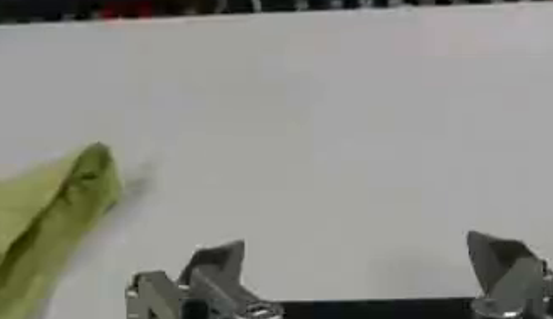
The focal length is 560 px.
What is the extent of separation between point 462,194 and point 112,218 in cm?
22.5

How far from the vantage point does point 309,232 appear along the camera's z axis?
33.8 centimetres

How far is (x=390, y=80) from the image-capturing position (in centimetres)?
49.0

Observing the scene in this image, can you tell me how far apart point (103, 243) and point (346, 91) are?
0.767 ft

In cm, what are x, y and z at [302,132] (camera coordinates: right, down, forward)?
(2.1, -2.1, 43.2)

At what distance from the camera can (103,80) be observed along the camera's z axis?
550 millimetres

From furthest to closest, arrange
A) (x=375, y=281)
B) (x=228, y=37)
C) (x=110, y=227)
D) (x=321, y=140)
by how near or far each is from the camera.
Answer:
(x=228, y=37) > (x=321, y=140) > (x=110, y=227) > (x=375, y=281)

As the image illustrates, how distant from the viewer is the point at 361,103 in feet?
1.51

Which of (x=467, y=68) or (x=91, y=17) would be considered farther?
(x=91, y=17)

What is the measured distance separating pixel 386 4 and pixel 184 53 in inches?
29.88

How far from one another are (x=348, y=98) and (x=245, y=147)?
0.343 feet

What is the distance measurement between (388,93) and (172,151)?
183mm

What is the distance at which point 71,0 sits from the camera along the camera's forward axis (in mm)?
1433

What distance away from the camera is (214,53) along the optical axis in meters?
0.58

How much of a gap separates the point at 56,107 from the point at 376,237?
324 millimetres

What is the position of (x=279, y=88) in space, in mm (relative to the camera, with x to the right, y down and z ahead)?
(3, -63, 500)

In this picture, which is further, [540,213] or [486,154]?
[486,154]

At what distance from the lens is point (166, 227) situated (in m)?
0.36

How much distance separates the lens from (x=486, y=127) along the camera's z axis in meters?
0.41

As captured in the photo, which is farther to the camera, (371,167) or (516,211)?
(371,167)

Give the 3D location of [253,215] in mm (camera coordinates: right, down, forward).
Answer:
(-13, 35, 359)

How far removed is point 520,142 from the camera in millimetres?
387

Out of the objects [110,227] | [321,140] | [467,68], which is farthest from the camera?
[467,68]
